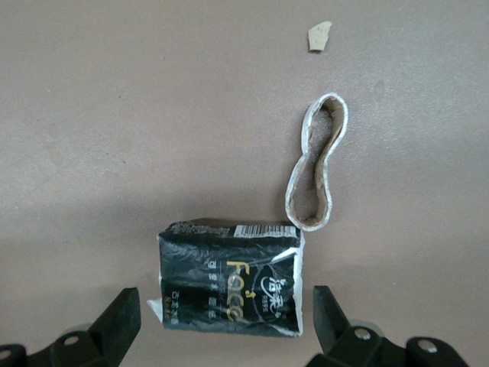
I'm aiming for the small pale scrap: left or right from here?
Right, as far as I can tell.
Estimate the distance from the camera to the small pale scrap. Report lengths in millimetres.
163 mm or so.
In the wrist cam view, is the small pale scrap up or down from where the gripper points, and by how much? Report lengths in millimetres.
Target offset 143 mm up.
